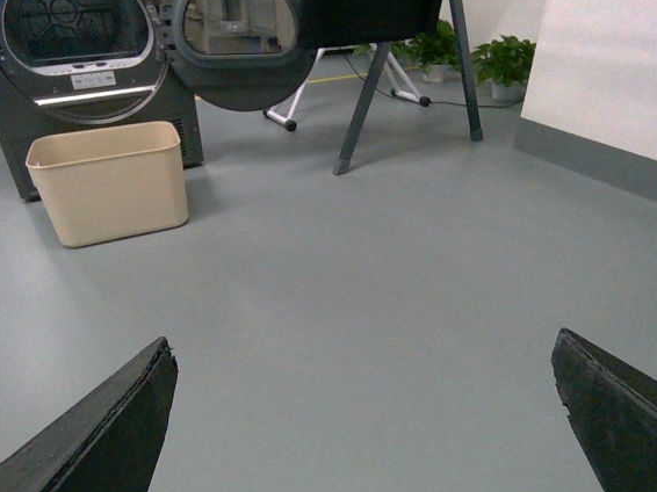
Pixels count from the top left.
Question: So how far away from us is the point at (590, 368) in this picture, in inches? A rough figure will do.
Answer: 3 inches

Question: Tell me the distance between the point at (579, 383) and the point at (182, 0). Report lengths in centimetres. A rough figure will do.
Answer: 146 centimetres

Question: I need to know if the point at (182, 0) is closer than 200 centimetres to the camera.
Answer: Yes

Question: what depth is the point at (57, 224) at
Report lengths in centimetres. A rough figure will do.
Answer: 113 centimetres

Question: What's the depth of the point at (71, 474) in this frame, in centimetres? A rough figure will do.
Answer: 7 centimetres

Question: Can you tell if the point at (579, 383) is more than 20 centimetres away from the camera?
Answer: No

